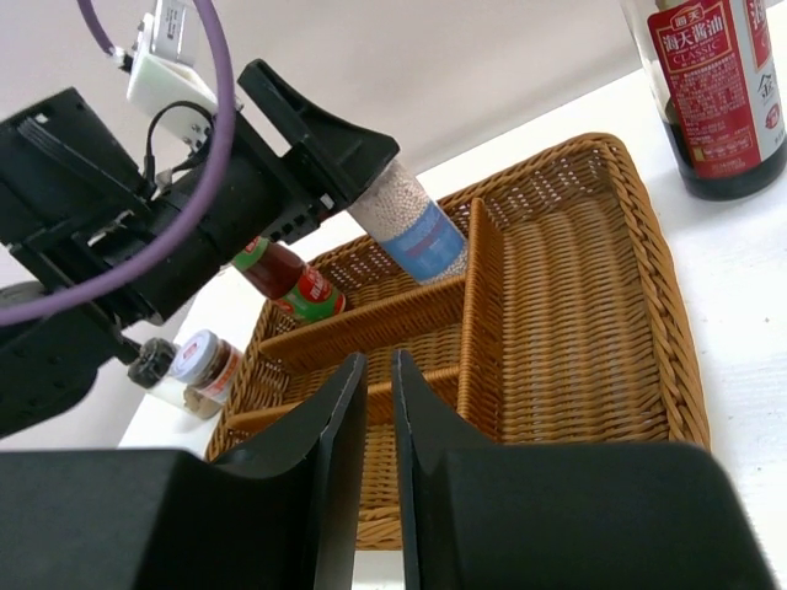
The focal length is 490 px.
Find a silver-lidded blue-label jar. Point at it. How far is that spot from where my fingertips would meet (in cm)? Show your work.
Where the fingertips would meet: at (379, 362), depth ≈ 14.9 cm
Silver-lidded blue-label jar: at (412, 228), depth ≈ 36.9 cm
Ahead = object depth - fingertip depth = 36.9 - 14.9 = 22.0 cm
Right of the fingertips ≈ 1.8 cm
Down from the fingertips ≈ -7.4 cm
Distance = √(ahead² + right² + down²) = √(22.0² + 1.8² + (-7.4)²) = 23.3 cm
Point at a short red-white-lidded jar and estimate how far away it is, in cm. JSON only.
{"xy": [203, 361], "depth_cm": 50.1}
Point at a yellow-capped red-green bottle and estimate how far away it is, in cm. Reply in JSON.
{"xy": [289, 282], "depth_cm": 46.6}
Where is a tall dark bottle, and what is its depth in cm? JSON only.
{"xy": [721, 87], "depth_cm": 27.8}
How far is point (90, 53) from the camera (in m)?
0.629
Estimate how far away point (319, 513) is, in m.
0.066
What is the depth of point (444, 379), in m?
0.328
